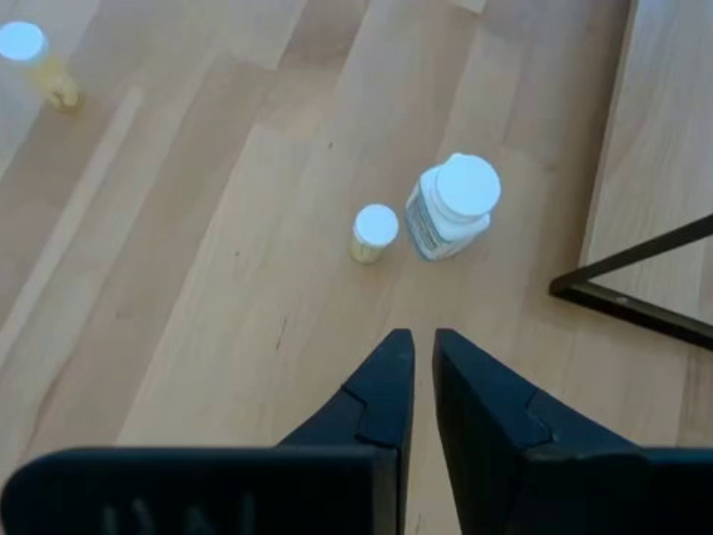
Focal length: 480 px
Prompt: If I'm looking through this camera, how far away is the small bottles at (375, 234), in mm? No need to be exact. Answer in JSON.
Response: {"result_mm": 294}

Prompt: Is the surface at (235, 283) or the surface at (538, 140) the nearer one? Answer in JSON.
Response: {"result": "surface at (235, 283)"}

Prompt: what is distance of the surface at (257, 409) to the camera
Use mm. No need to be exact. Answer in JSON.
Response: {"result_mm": 317}

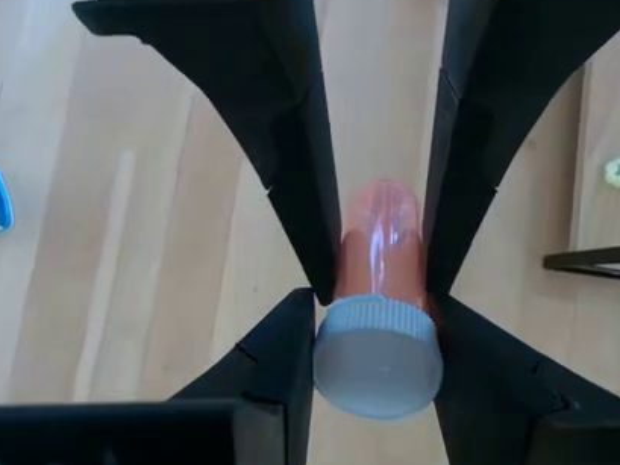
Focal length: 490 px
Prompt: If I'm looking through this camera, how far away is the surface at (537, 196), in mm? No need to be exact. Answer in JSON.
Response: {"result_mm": 393}

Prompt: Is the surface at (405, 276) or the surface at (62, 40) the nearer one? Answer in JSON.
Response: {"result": "surface at (405, 276)"}

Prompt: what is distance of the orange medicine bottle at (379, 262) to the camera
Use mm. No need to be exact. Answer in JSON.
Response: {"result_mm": 108}

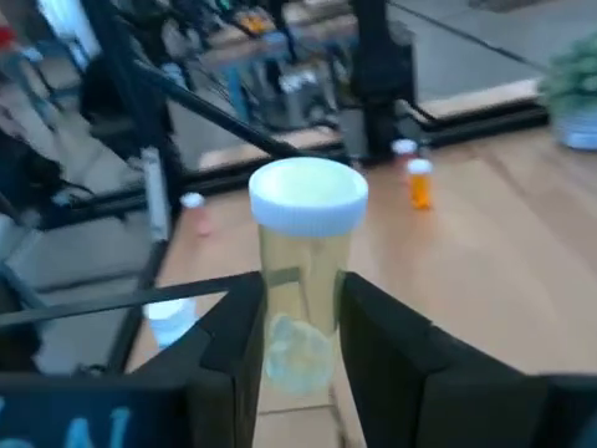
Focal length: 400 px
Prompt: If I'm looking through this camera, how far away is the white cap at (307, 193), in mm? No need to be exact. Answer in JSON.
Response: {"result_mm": 86}

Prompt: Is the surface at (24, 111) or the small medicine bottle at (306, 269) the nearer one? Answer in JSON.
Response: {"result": "small medicine bottle at (306, 269)"}

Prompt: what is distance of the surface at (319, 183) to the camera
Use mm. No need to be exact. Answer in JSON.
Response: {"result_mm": 90}

